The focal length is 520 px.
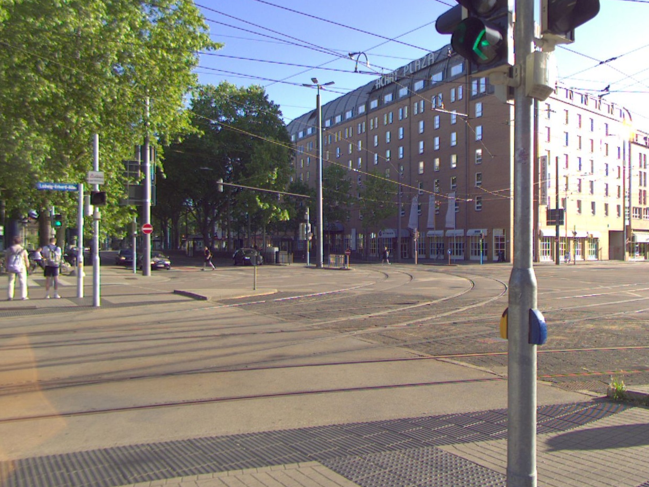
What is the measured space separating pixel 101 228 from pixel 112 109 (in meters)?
7.33

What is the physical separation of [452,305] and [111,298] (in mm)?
9650

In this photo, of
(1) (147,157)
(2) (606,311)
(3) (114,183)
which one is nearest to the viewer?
(2) (606,311)

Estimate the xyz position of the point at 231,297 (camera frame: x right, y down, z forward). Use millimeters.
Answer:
(-2833, 1579, 16370)

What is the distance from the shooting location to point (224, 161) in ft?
223

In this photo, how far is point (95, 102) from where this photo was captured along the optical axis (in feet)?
89.9

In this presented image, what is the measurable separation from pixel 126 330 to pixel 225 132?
49.8 meters

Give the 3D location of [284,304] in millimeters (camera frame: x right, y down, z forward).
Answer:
(-1023, 1571, 14080)

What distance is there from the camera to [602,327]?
9.81 meters

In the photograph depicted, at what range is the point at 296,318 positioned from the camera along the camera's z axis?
11.6m

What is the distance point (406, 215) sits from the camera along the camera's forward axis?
65.8m

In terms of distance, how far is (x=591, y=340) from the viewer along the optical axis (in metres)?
8.52

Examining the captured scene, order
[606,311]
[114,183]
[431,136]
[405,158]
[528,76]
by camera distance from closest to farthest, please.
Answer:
1. [528,76]
2. [606,311]
3. [114,183]
4. [431,136]
5. [405,158]

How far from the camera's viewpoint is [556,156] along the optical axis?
63.6 metres

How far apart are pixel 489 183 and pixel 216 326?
54.5 m

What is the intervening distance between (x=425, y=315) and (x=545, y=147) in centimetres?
5793

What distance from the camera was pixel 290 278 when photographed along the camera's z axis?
24519mm

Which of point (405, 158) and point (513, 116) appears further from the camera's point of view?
point (405, 158)

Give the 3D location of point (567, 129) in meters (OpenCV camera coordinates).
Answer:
(31.72, -14.29, 65.07)

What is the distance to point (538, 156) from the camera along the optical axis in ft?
198

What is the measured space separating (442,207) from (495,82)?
217ft

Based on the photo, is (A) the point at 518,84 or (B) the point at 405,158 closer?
(A) the point at 518,84

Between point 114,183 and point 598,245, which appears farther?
point 598,245
